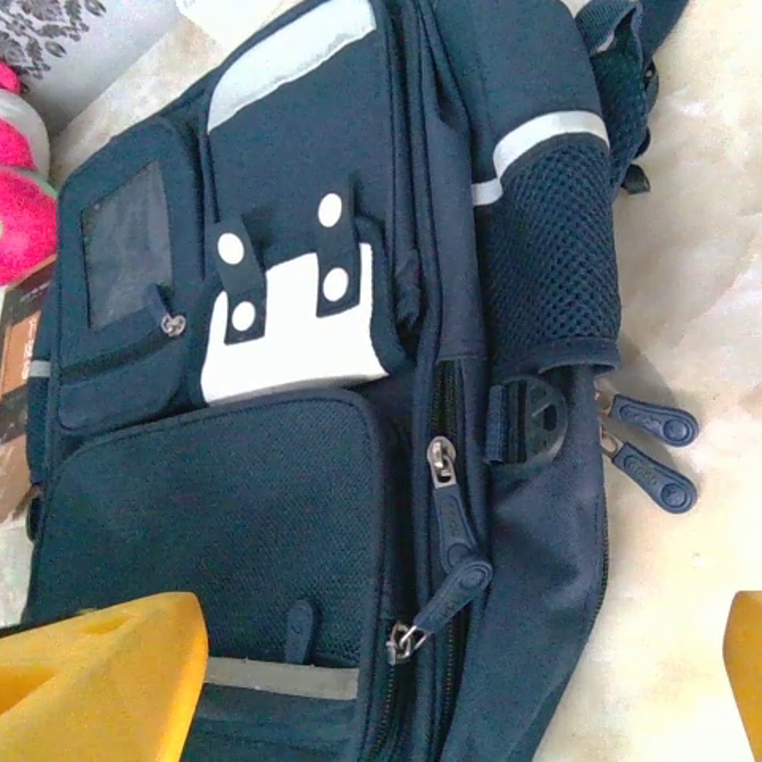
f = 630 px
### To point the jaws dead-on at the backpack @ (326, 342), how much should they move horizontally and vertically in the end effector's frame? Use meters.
The in-plane displacement from the gripper axis to the backpack @ (326, 342) amounts to 0.055 meters to the left and 0.021 meters down.

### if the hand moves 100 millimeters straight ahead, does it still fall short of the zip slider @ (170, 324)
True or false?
true

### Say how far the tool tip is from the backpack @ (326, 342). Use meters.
Approximately 0.177 meters.

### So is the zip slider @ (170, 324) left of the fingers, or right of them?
Should be left.

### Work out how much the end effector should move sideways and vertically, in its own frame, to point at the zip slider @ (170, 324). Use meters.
It's 0.147 meters to the left and 0.036 meters down.

